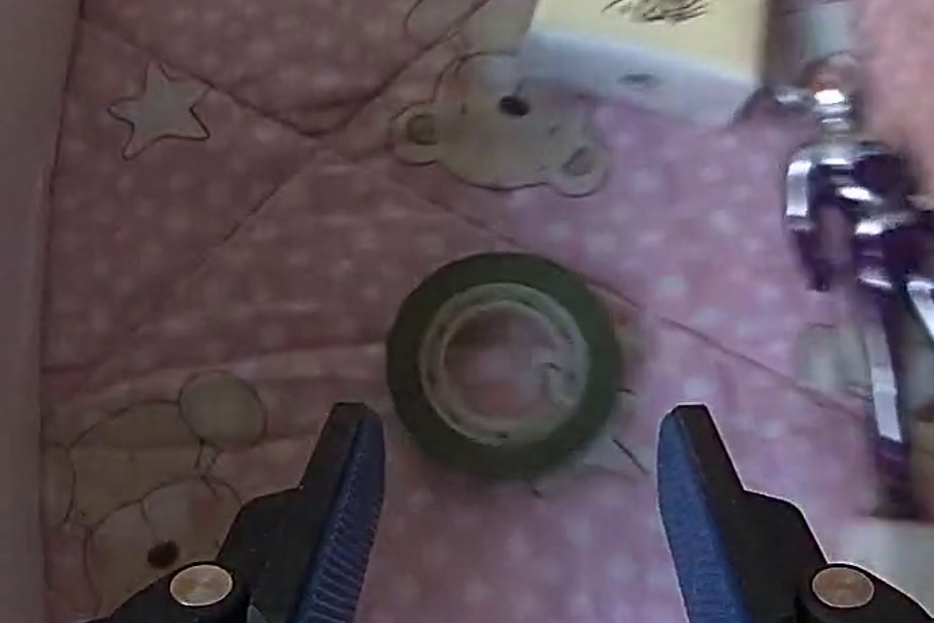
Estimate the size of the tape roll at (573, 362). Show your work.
Physical span ≈ 4.9 cm
Opposite edges: (387, 366), (620, 366)
Span in pixels = 620 - 387 = 233 px
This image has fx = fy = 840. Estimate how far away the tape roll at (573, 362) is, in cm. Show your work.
Distance from the camera = focal length * physical span / span in pixels = 840 * 4.9 / 233 = 17.7 cm
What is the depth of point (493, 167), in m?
0.196
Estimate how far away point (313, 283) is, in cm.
18.2
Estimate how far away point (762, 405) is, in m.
0.177
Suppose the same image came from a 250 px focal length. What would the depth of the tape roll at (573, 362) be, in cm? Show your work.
Distance from the camera = focal length * physical span / span in pixels = 250 * 4.9 / 233 = 5.3 cm
